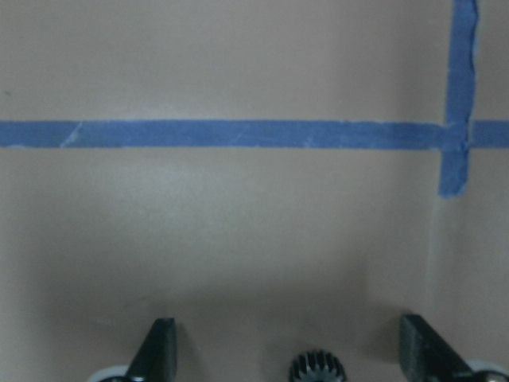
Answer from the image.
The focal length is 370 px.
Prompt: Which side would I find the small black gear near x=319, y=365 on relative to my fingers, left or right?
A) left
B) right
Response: B

